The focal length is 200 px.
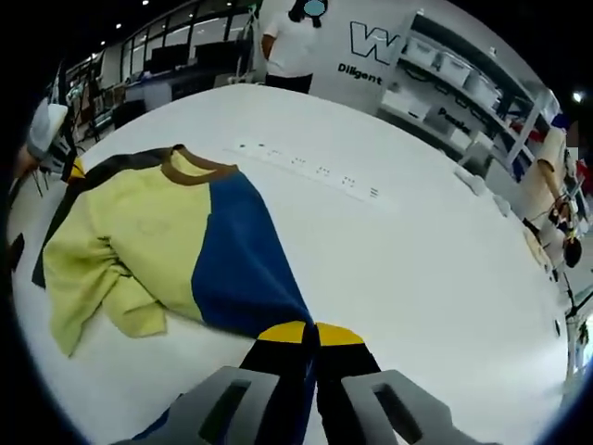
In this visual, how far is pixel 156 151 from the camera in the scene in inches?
9.51

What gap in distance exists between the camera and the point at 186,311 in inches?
4.82

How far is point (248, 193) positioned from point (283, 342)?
0.171m

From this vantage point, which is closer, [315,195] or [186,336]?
[186,336]

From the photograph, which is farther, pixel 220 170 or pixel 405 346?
pixel 220 170

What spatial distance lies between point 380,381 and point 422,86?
100.84 inches

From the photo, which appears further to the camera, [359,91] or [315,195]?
[359,91]

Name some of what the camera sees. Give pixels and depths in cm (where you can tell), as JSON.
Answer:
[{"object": "white table", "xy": [417, 269], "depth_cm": 20.8}, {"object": "person", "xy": [291, 46]}, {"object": "shirt", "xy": [153, 241]}]

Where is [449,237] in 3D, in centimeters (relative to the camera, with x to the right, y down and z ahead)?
(24.1, 0.9, 26.8)

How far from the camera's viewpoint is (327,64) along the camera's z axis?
1667 mm

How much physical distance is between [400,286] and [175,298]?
0.698 feet

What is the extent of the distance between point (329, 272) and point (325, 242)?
0.035m

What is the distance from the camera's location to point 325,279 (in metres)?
0.177

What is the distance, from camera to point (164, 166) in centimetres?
22.0

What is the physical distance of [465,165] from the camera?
1.081 meters

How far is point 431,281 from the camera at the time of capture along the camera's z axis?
20.1 cm

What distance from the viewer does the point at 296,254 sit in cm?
18.8

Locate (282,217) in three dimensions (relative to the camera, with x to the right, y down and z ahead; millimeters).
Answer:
(-27, -17, 214)
